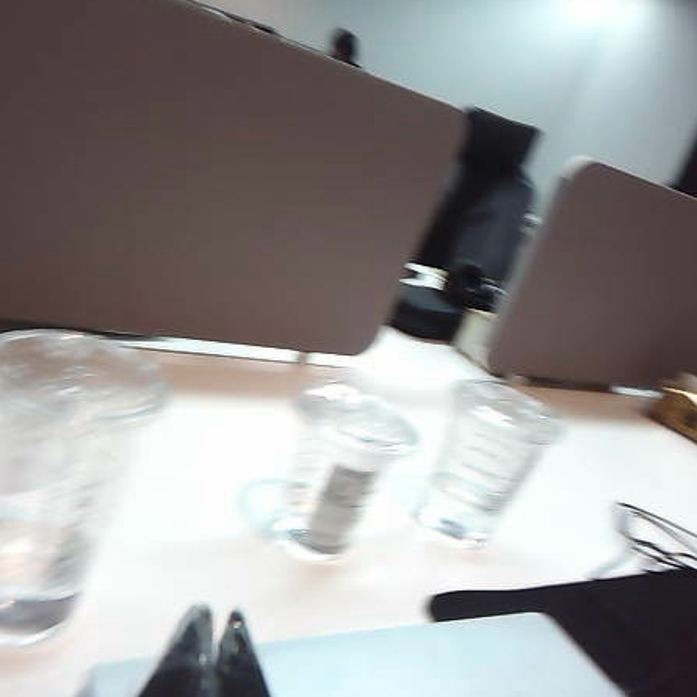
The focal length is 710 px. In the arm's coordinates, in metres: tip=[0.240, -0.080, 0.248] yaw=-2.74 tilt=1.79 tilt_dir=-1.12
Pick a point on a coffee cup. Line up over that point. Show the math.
Coffee cup: at (340, 473)
Spot straight below the gripper: below the picture
Error right in the picture ≈ 0.084 m
Error up in the picture ≈ 0.366 m
Picture right, in the arm's axes = (cos(yaw), sin(yaw)) = (cos(-2.74), sin(-2.74)) = (-0.920, -0.391)
Picture up, in the arm's axes = (-sin(yaw), cos(yaw)) = (0.391, -0.920)
Move = error right × picture right + error up × picture up = 0.084 × (-0.920, -0.391) + 0.366 × (0.391, -0.920) = (0.066, -0.370) m
New position = tip + move = (0.240, -0.080) + (0.066, -0.370) = (0.306, -0.450) m
Length of the move = √(0.066² + (-0.370)²) = 0.376 m
Lined up already (within 0.02 m)? 0.376 ≥ 0.02, so no
